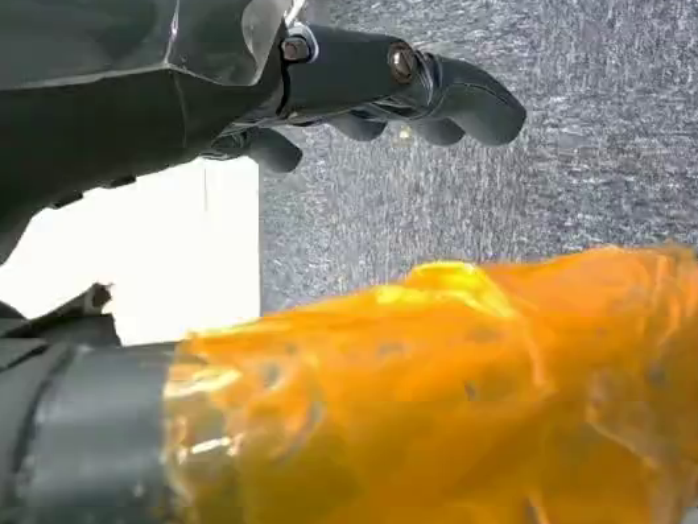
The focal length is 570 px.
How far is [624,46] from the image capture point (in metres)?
0.437

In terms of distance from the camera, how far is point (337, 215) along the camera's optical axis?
820 millimetres

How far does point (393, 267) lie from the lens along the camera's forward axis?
735 millimetres

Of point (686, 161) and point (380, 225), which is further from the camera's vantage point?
point (380, 225)

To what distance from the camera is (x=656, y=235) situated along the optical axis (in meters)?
0.446

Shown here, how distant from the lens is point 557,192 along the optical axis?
513 millimetres

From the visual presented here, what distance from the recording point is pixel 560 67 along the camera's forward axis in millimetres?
486

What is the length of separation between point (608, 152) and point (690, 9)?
0.116 metres

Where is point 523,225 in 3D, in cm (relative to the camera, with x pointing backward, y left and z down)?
(-55.2, -17.1, -3.6)

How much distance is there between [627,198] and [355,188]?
0.381 meters

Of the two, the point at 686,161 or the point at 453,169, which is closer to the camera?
the point at 686,161

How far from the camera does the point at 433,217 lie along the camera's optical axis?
654 millimetres

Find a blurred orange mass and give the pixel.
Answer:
(433, 421)

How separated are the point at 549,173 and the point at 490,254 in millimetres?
112

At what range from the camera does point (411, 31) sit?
2.030 feet

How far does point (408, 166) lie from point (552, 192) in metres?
0.198

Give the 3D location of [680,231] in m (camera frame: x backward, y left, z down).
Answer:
(-0.431, -0.258, -0.024)
